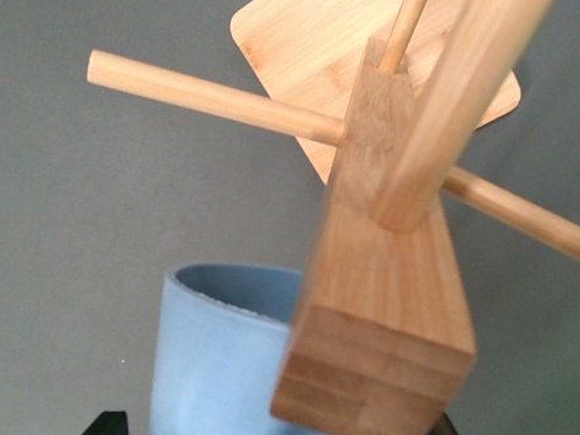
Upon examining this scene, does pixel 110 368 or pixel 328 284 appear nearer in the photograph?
pixel 328 284

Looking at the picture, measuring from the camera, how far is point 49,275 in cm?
51.7

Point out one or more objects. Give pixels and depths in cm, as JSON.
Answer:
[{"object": "cup", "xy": [256, 433], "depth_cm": 10.7}]

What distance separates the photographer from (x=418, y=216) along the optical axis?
0.098 m

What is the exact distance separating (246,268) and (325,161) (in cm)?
23.9

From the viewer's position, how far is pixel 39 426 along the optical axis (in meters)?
0.627

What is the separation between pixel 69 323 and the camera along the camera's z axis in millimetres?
541

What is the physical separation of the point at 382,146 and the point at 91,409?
0.584 meters

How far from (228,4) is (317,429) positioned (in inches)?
14.00

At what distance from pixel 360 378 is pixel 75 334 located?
0.541 m

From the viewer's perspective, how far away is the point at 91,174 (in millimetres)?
459

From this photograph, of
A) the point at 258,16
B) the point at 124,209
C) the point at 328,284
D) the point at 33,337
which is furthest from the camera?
the point at 33,337

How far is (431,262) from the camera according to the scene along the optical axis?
0.091 meters

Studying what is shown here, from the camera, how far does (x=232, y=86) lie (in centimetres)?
40.5

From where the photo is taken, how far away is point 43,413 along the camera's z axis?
24.18 inches

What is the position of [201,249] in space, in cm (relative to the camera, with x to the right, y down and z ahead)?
(-8.4, 3.0, 47.4)

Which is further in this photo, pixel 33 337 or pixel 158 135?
pixel 33 337

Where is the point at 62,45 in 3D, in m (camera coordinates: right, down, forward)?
(-0.183, -0.138, 0.414)
